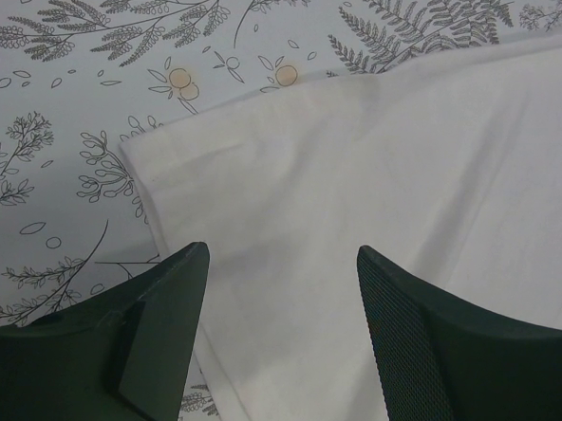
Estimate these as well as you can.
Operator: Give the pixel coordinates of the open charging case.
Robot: I don't see any open charging case in this image.
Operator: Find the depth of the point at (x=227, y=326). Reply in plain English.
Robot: That's 8.1 in.
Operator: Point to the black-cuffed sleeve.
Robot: The camera can't see the black-cuffed sleeve from here.
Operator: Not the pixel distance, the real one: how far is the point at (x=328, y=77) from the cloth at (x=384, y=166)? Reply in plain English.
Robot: Estimated: 2.5 in.
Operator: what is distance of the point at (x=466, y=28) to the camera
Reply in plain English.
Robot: I'd say 9.4 in.
